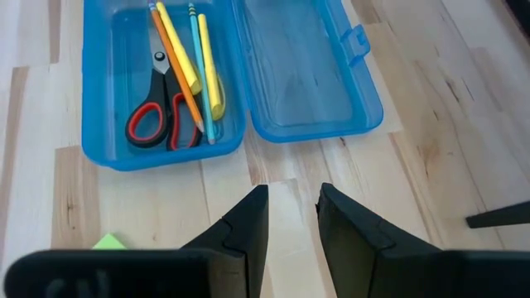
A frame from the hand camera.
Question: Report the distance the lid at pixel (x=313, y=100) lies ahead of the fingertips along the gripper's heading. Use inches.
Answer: 7.9 inches

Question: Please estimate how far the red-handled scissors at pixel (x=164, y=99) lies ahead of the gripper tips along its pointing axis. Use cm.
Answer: 16.6 centimetres

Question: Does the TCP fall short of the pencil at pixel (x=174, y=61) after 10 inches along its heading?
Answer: no

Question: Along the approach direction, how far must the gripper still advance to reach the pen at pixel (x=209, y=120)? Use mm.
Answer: 166 millimetres

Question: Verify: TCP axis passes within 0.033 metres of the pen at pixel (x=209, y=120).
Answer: no

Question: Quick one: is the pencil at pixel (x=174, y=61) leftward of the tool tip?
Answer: yes

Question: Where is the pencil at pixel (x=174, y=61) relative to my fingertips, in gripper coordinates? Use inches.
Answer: left: 4.3 inches, up: 1.7 inches, forward: 7.8 inches

